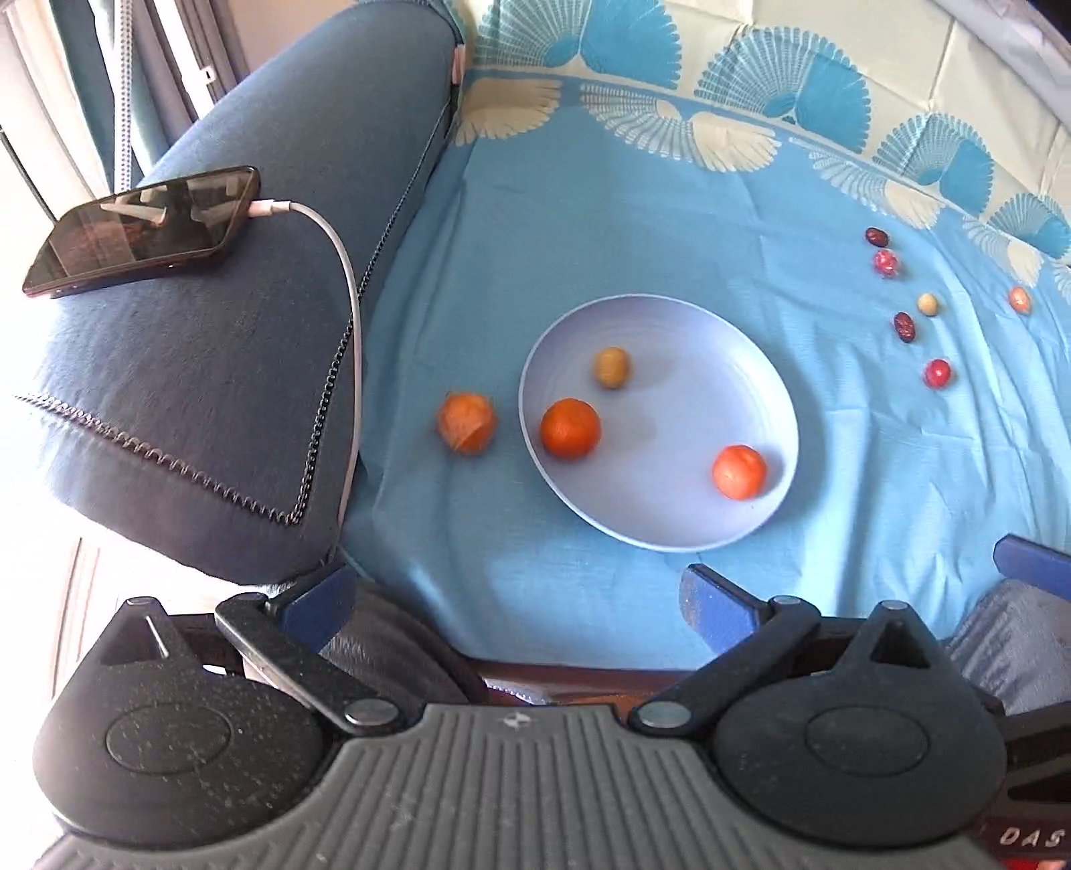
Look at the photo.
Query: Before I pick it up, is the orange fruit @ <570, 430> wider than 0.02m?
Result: yes
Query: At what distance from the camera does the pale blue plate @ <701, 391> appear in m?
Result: 0.346
